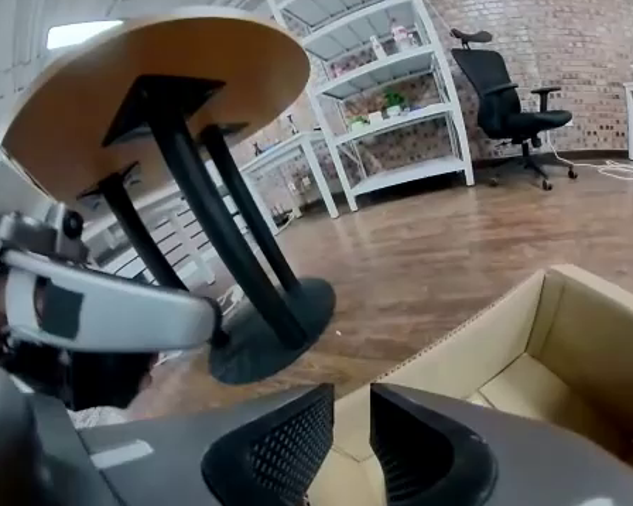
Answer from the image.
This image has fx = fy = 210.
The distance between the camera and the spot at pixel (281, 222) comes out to 2.784 metres.
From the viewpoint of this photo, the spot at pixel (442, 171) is 1.347 metres away.
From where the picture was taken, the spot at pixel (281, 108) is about 0.787 metres away.
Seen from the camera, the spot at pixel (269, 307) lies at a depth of 0.555 metres.
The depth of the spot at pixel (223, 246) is 0.486 metres.
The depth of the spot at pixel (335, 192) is 2.502 metres.
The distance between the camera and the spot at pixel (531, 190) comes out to 0.874 metres.
